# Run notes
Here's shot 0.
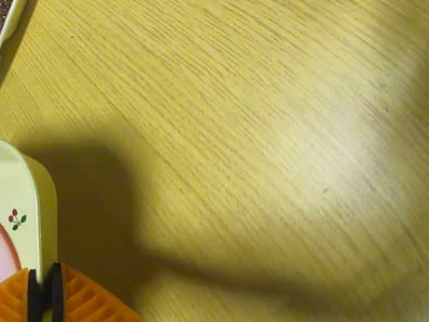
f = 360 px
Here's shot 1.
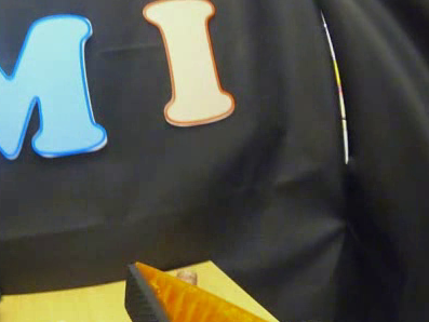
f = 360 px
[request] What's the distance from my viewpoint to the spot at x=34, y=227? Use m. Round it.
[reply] 0.60 meters
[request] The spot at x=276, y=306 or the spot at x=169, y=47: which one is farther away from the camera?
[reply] The spot at x=276, y=306
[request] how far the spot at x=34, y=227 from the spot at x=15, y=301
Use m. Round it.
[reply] 0.21 meters
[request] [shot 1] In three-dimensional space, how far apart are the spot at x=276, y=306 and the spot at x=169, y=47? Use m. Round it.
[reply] 0.81 meters
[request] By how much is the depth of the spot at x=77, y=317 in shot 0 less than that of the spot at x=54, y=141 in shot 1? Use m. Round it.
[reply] 0.47 meters
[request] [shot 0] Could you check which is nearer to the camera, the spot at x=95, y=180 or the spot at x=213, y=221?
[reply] The spot at x=213, y=221
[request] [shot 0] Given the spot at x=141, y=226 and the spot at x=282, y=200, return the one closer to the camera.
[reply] The spot at x=282, y=200
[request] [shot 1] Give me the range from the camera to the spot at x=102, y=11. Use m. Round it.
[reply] 0.58 meters
